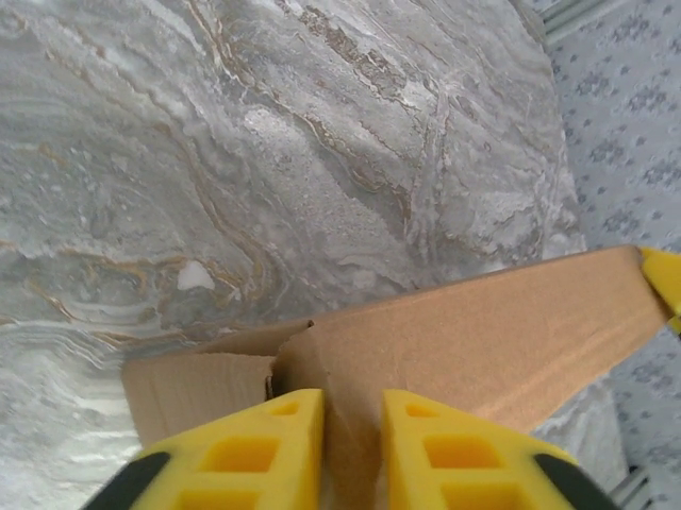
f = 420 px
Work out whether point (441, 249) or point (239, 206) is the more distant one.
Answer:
point (441, 249)
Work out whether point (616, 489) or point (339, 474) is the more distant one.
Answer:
point (616, 489)
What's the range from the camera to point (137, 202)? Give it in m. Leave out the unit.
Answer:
0.233
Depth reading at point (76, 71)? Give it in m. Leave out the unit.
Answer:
0.224
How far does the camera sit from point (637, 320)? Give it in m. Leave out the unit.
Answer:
0.223
